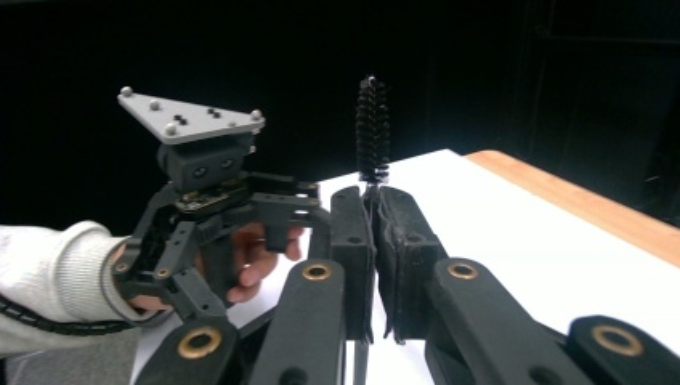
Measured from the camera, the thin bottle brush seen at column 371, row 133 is eleven centimetres away.
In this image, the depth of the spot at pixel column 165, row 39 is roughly eighty-eight centimetres.
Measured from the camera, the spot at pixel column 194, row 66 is ninety-four centimetres away.
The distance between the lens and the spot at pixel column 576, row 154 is one hundred thirty-six centimetres.
